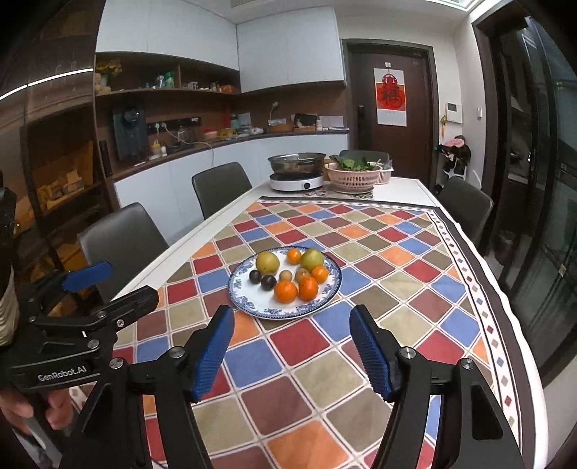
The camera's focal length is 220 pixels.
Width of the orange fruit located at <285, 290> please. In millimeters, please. Approx. 39 mm.
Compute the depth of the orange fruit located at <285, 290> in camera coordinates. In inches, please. Approx. 14.3 in.
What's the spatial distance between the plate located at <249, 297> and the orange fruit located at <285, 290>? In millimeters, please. Approx. 73 mm.
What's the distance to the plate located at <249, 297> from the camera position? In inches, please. Approx. 15.4 in.
